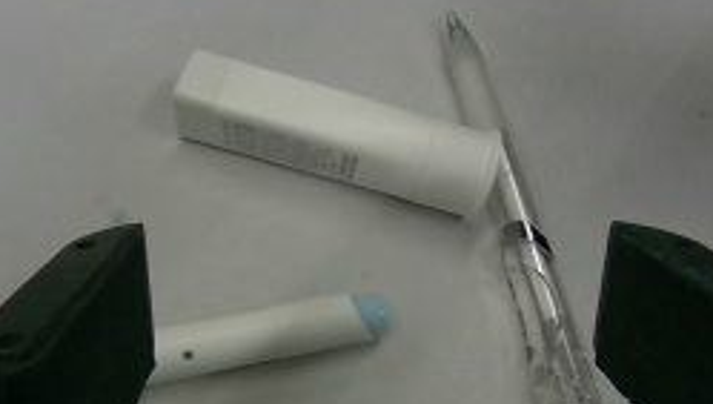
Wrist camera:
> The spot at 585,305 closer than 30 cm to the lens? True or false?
True.
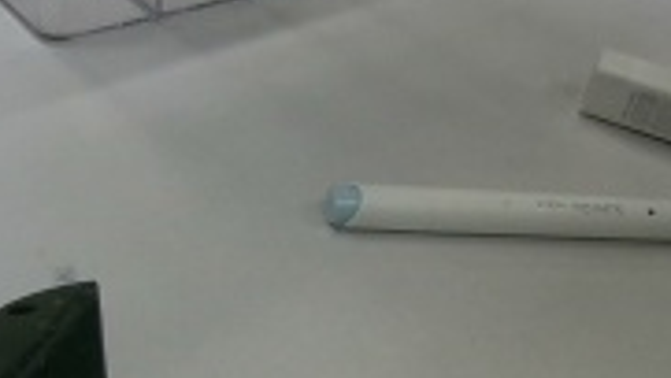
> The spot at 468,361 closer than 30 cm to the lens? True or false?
True.
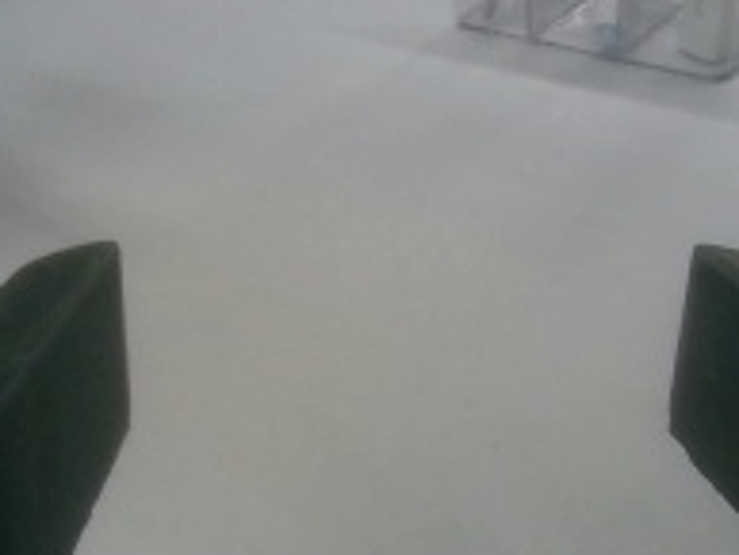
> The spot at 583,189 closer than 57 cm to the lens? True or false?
True.
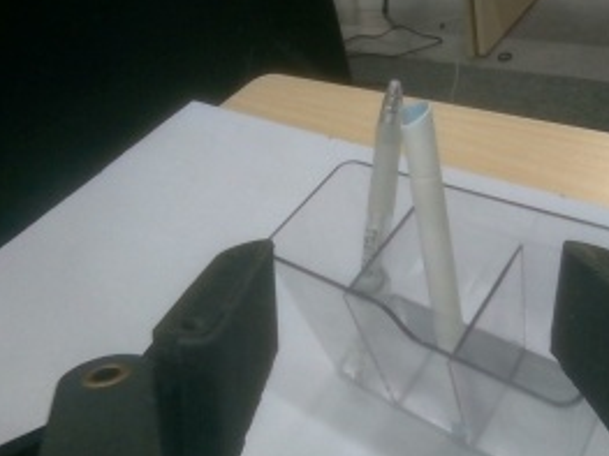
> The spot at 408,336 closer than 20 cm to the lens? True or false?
True.
